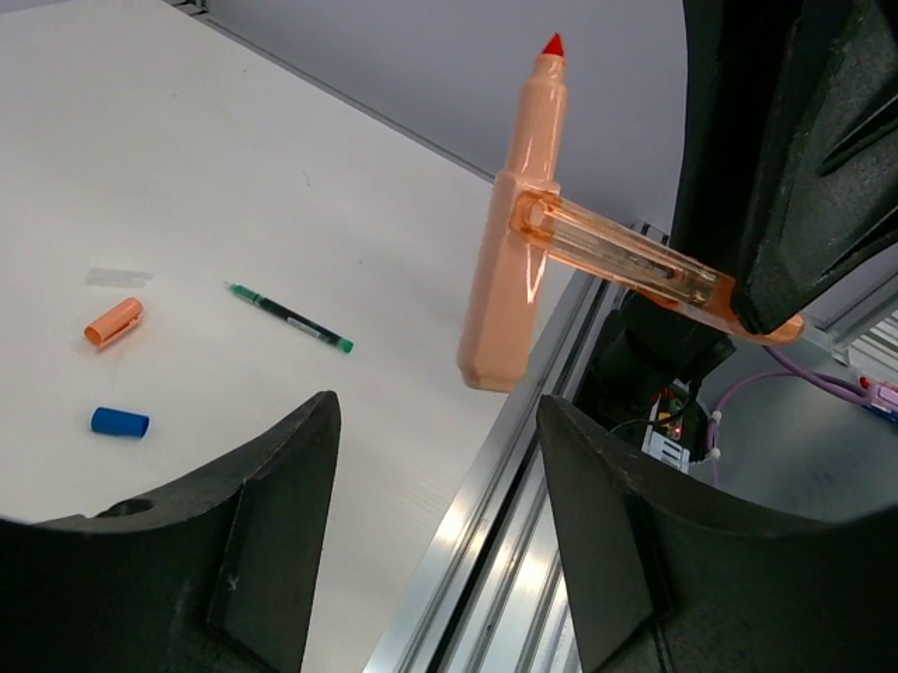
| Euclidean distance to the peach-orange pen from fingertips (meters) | 0.039 |
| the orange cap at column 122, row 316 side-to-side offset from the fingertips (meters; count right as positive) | -0.241 |
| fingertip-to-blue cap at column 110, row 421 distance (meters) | 0.303 |
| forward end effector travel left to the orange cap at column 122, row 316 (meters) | 0.189 |
